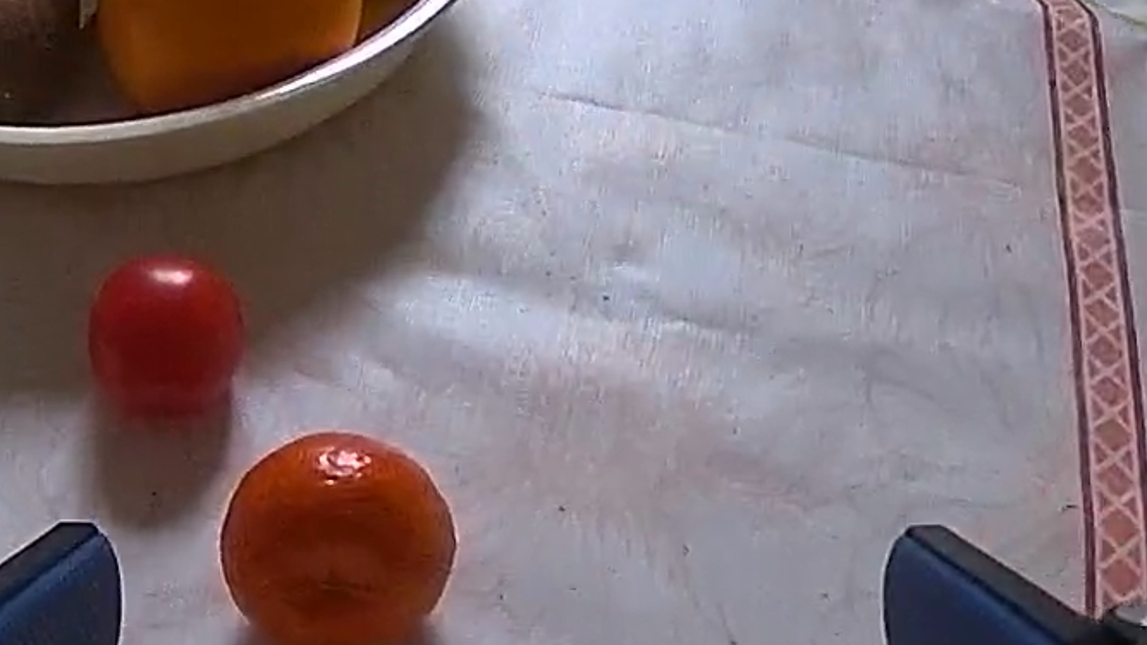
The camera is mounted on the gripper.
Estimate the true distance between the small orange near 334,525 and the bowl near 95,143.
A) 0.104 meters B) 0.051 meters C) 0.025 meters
A) 0.104 meters
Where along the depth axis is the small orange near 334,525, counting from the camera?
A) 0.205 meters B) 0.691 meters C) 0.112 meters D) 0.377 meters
A) 0.205 meters
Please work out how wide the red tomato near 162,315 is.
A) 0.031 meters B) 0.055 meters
A) 0.031 meters
